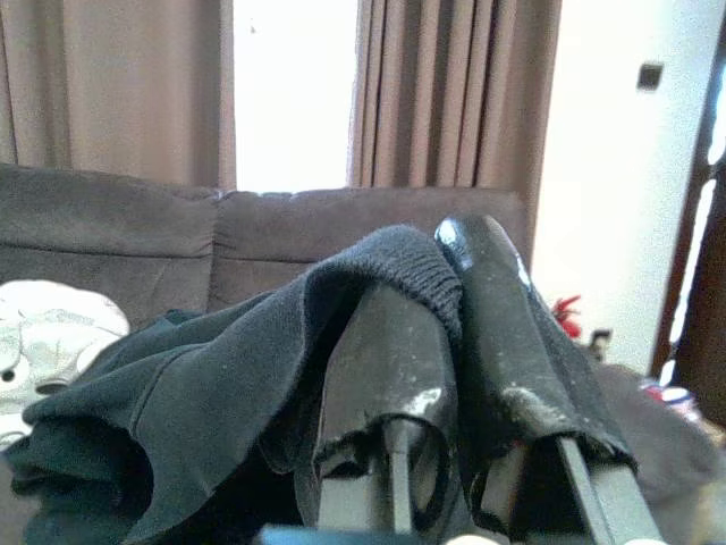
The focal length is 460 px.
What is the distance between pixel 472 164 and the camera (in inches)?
55.31

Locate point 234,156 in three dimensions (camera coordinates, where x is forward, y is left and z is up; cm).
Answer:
(132.9, 37.3, 31.7)

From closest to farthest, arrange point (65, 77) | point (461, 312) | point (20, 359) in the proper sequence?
1. point (461, 312)
2. point (20, 359)
3. point (65, 77)

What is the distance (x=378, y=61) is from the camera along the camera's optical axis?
1.294 metres

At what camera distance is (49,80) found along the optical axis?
46.31 inches

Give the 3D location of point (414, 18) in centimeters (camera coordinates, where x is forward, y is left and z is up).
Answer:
(127.4, -14.1, 68.4)

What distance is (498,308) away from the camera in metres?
0.063

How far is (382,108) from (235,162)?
453mm

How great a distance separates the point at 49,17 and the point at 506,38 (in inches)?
45.98

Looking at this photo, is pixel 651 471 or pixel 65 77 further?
pixel 65 77

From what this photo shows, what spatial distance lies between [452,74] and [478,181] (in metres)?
0.320

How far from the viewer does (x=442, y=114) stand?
1362mm

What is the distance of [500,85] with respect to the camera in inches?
51.92

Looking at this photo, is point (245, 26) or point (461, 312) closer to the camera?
point (461, 312)

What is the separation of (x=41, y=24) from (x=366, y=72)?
2.670 feet

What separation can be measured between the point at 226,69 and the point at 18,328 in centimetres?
83.0

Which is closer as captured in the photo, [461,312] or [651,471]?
[461,312]

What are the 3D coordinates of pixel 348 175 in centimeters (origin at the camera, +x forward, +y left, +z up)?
(137.9, 4.4, 27.0)

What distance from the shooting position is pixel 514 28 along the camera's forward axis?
1.301m

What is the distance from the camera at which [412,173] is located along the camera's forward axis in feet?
4.564

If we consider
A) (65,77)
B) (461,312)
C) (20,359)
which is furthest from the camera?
(65,77)

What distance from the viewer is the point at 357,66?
129.1cm

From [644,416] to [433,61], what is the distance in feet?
3.322
